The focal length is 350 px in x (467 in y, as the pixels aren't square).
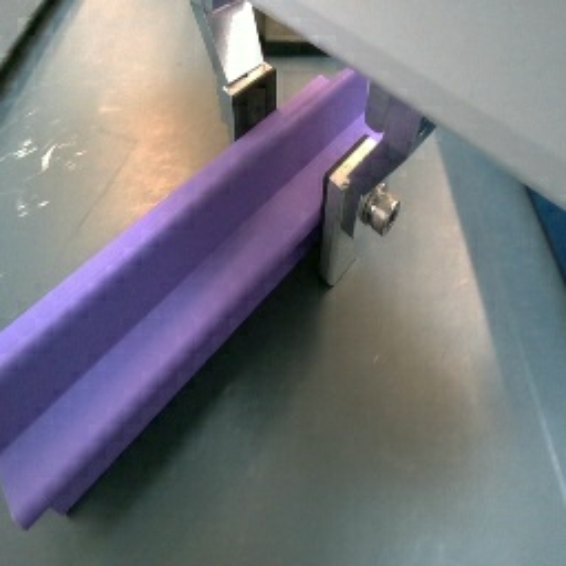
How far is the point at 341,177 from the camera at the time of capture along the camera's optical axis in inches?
4.53

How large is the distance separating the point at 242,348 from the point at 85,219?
0.088 m

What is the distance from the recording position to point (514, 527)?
0.100 m

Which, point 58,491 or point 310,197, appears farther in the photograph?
point 310,197

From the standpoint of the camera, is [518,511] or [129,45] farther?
[129,45]

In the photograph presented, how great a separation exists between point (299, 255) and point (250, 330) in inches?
1.21

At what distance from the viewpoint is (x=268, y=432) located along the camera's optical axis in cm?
11.3

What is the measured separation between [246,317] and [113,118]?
12.3 centimetres

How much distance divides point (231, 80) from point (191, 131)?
4.7 cm

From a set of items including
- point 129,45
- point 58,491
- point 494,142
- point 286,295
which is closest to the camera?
point 494,142

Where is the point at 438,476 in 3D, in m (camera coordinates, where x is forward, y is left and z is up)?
(0.106, -0.050, -0.045)

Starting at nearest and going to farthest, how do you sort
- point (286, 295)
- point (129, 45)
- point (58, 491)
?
1. point (58, 491)
2. point (286, 295)
3. point (129, 45)

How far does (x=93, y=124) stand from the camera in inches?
7.22

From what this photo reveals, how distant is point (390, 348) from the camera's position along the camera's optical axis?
0.125 m

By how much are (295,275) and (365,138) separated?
47 millimetres

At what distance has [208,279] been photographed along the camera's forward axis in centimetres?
12.5

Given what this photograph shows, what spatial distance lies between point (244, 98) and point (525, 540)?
148mm

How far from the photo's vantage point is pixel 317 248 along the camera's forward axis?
14.5 cm

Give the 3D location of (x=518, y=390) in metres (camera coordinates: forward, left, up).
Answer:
(0.117, -0.083, -0.028)

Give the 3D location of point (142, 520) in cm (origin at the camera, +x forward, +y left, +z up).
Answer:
(10.1, 4.0, -5.3)

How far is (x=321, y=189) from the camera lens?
146 mm

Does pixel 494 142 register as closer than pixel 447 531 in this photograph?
Yes

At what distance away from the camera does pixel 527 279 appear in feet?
0.450
